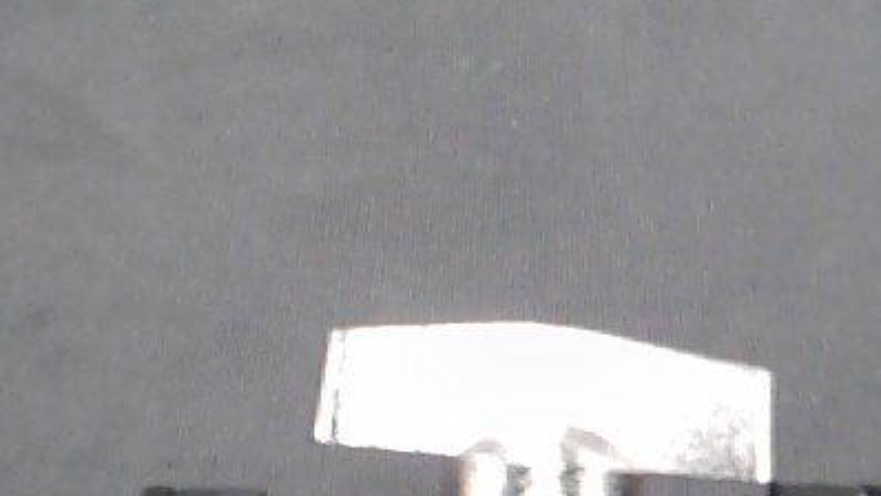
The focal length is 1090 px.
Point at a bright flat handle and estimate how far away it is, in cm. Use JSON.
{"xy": [547, 399], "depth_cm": 13.9}
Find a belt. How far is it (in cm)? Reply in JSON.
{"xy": [472, 63], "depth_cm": 58.2}
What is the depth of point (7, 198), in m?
0.502
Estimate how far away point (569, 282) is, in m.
0.470
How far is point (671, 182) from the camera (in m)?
0.520
